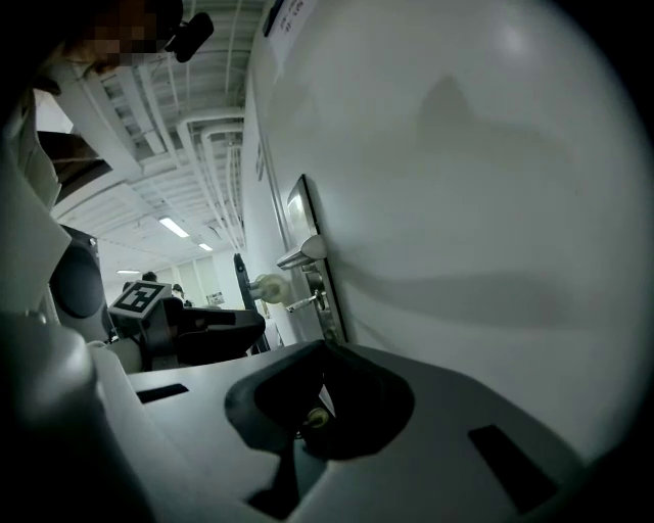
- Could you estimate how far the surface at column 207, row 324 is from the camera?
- around 14.6 centimeters
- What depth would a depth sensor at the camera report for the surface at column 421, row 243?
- around 10.4 centimeters
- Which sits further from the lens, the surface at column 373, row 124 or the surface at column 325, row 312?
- the surface at column 325, row 312
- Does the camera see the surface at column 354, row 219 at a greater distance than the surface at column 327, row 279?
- no
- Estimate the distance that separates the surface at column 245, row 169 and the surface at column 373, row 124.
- around 130.6 centimeters
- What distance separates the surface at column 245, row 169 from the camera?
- around 102.6 centimeters
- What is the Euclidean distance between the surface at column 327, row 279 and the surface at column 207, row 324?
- around 17.0 centimeters
